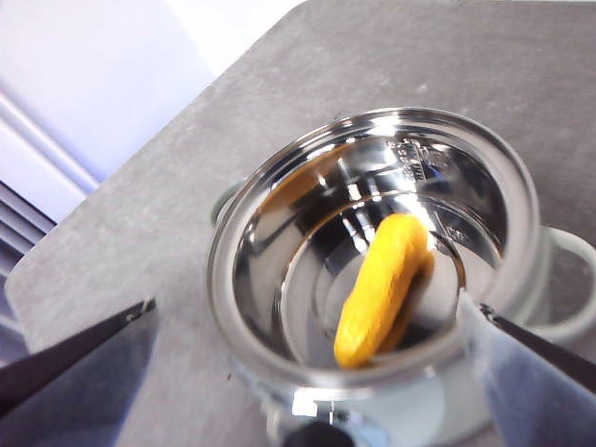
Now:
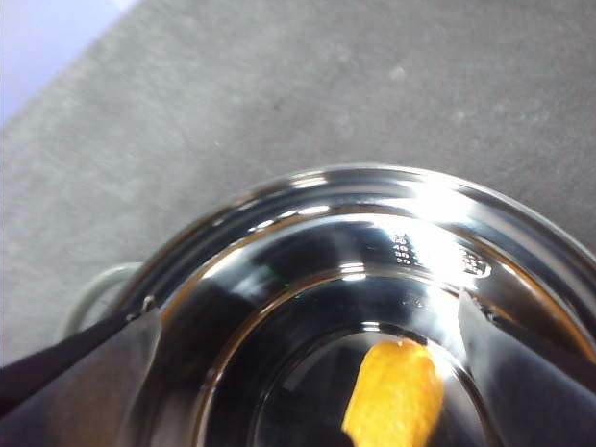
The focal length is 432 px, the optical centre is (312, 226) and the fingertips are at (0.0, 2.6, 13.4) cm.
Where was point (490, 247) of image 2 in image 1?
[434, 139]
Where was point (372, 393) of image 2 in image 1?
[383, 232]
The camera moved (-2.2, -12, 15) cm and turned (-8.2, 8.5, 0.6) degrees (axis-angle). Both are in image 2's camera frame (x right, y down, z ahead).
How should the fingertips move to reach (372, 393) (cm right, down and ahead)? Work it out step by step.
In image 1: (383, 232)
Lens distortion: small
Without the rotation = (383, 232) rotated by (8.2, -8.5, -0.6) degrees = (318, 170)
Shift in y = 170 - 393 = -223 px
Pixels from centre = 170 - 226 = -56 px
Depth = (focal length * move down - pixels from centre * move ahead) / shift = (432 * (-12) - (-56) * 15) / (-223) = (-5184 - (-840)) / (-223) = -4344 / (-223) = 19.5 cm
Right of the camera = (x - centre x) * depth / focal length = (372 - 312) * 19.5 / 432 = 2.7 cm
Down from the camera = (y - centre y) * depth / focal length = (393 - 226) * 19.5 / 432 = 7.5 cm
Offset = (right, down, depth) - fingertips = (2.7, 7.5, 19.5) - (0.0, 2.6, 13.4) = (2.7, 4.9, 6.1) cm
Between the fingers? no
